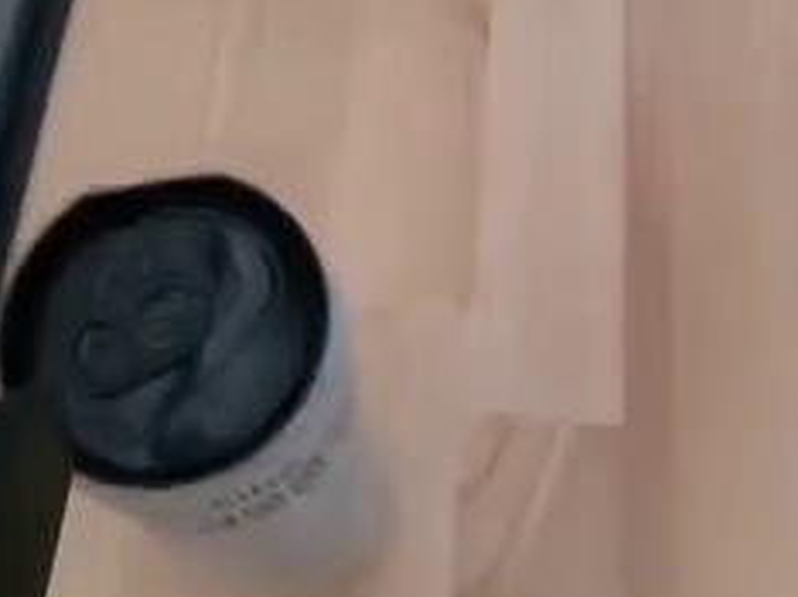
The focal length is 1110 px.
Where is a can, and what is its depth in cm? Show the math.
Position in the image: (175, 325)
Endpoints: (83, 486), (334, 298)
Apparent span = sqrt((334 - 83)**2 + (486 - 298)**2) = 314 px
Actual span ~ 4.9 cm
Depth = focal length * actual span / apparent span = 1110 * 4.9 / 314 = 17.3 cm
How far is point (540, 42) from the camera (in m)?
0.378
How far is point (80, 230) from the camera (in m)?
0.190
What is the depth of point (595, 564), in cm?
30.5
